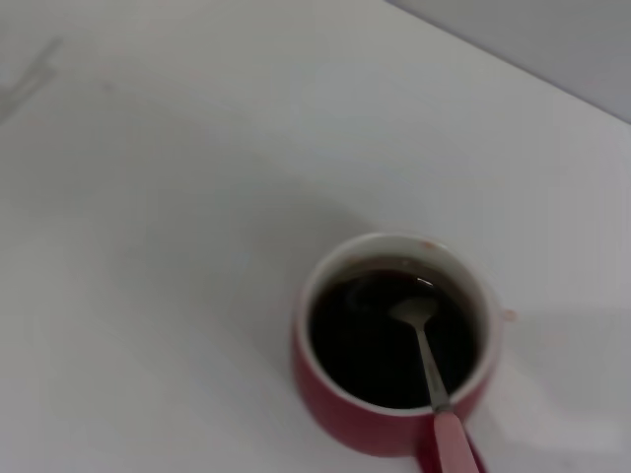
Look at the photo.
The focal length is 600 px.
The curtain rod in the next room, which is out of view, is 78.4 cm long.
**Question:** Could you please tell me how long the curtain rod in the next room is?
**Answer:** The curtain rod in the next room is 78.4 cm long.

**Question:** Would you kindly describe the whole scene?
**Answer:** A blurry view from above shows a plain, pale surface with a reddish-pink cup towards the lower right. The cup has a whitish interior and holds a dark liquid, with a spoon resting in it. A grey area lies beyond the edge of the surface at the upper right, and a faint grey shape is at the upper left.

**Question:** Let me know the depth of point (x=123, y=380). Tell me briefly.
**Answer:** From where the picture was taken, point (x=123, y=380) is about 31.3 cm away.

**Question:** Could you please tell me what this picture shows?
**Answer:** The picture shows a cup of dark liquid with a spoon in it, standing on a pale surface.

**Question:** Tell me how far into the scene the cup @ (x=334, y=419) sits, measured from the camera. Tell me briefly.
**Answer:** From the viewpoint of this photo, the cup @ (x=334, y=419) is 25.0 cm away.

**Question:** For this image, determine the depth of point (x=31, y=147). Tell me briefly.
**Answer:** Point (x=31, y=147) lies at roughly 37.8 cm from the camera.

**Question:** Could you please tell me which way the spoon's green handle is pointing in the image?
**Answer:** The handle is pink, pointing downward.

